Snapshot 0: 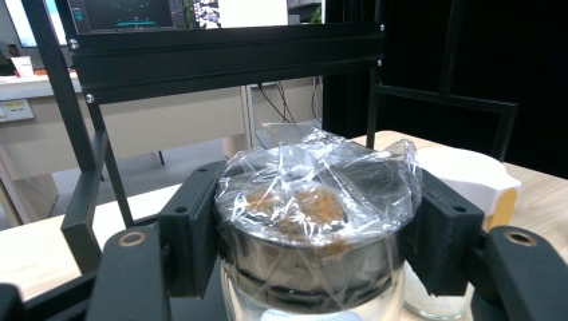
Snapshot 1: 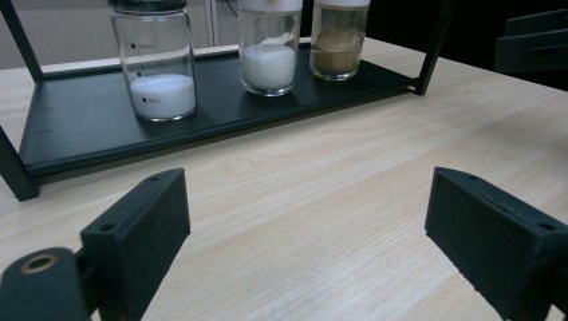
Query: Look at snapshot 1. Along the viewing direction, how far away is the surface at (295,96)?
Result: ~30.6 centimetres
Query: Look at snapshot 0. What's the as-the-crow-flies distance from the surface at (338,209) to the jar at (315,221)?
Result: ~0.6 centimetres
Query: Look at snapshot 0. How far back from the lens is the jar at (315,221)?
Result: ~5.9 centimetres
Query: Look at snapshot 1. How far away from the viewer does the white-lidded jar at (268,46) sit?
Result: ~26.4 centimetres
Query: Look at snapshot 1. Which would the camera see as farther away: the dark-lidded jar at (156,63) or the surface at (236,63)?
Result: the surface at (236,63)
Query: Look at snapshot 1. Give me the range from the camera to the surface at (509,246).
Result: ~6.6 centimetres
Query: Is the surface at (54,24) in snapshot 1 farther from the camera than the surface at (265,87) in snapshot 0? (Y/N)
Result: N
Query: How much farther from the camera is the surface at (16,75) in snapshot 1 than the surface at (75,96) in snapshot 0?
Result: 16.4 centimetres
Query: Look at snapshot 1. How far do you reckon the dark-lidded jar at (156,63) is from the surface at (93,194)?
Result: ~10.5 centimetres
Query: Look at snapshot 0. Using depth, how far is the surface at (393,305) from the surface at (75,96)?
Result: ~21.6 centimetres
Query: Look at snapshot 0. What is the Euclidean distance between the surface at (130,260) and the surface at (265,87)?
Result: ~175.6 centimetres
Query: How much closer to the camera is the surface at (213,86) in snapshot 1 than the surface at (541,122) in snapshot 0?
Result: 50.7 centimetres
